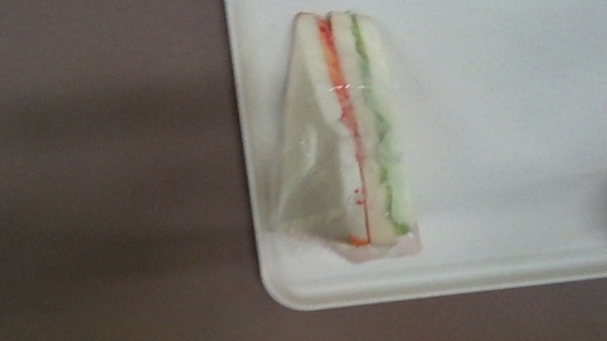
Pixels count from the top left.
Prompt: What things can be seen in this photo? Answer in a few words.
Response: Wrapped sandwich, white tray, brownish-grey surface

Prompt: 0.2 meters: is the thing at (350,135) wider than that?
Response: no

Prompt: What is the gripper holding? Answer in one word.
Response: Nothing

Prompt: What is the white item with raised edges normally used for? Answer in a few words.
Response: Holding or carrying food and other items

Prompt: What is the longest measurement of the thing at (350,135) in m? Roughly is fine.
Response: Probably 0.17 meters.

